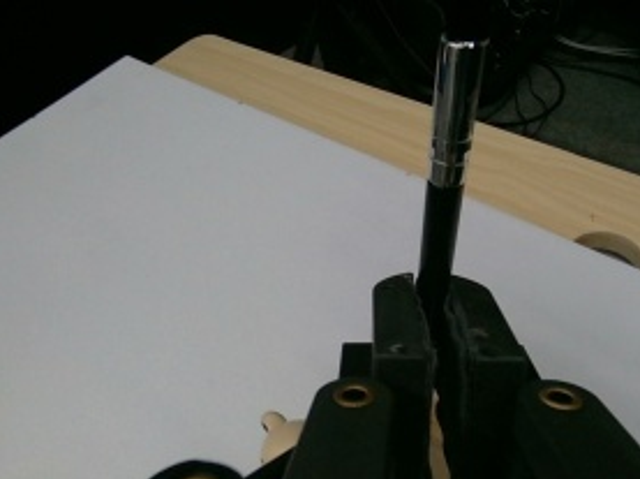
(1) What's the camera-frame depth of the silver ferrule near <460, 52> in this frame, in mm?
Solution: Maybe 71 millimeters.
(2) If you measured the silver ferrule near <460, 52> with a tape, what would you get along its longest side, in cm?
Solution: Probably 2.2 centimeters.
